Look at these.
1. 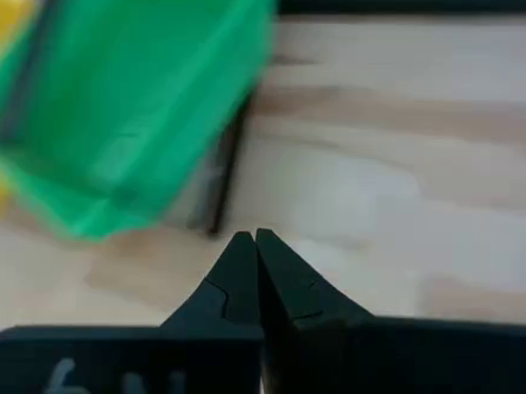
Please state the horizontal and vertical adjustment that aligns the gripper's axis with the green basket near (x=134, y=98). 6.4 cm to the left, then 1.7 cm up
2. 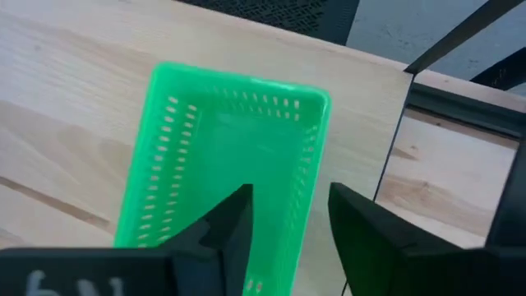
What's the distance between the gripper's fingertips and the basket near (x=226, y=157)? 11.7 cm
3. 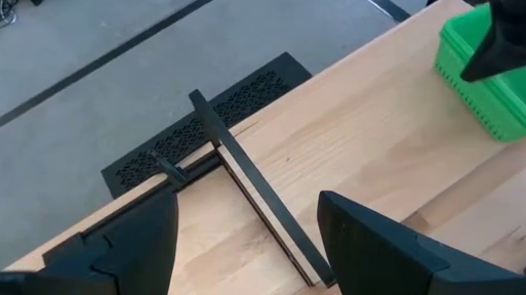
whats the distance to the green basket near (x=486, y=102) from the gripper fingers 39.7 cm
